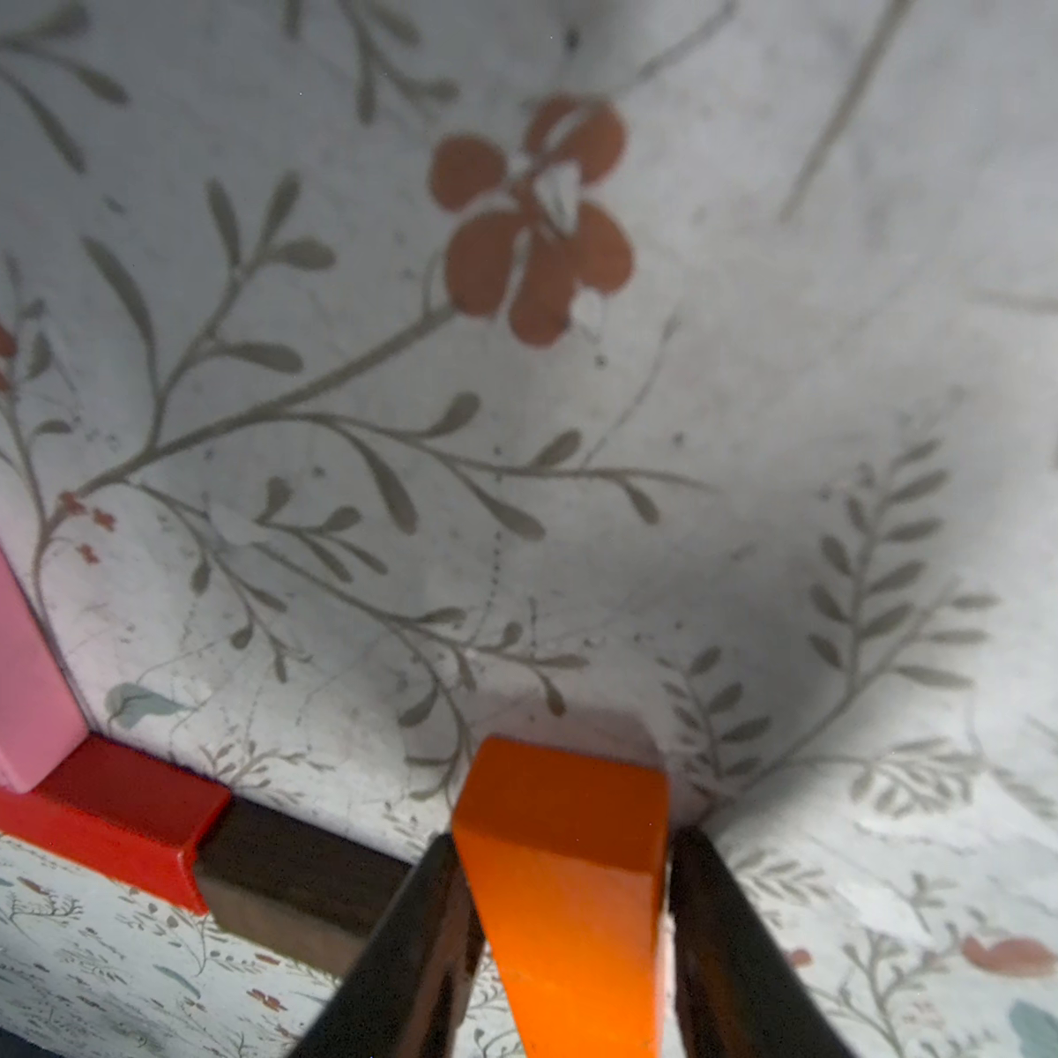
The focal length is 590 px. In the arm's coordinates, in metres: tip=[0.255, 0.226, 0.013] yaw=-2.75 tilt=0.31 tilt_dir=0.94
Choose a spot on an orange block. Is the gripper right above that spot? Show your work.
Orange block: pixel (568, 915)
Where the gripper would land: (586, 857)
Gap right in the image ≈ 0.000 m
Gap up in the image ≈ 0.000 m
Image right, in the arm's axes = (cos(yaw), sin(yaw)) = (cos(-2.75), sin(-2.75)) = (-0.924, -0.382)
Image up, in the arm's axes = (-sin(yaw), cos(yaw)) = (0.382, -0.924)
Move = gap right × image right + gap up × image up = 0.000 × (-0.924, -0.382) + 0.000 × (0.382, -0.924) = (0.000, 0.000) m
New position = tip + move = (0.255, 0.226) + (0.000, 0.000) = (0.255, 0.226) m
Length of the move = √(0.000² + 0.000²) = 0.000 m
Lined up (within 0.02 m)? 0.000 < 0.02, so yes
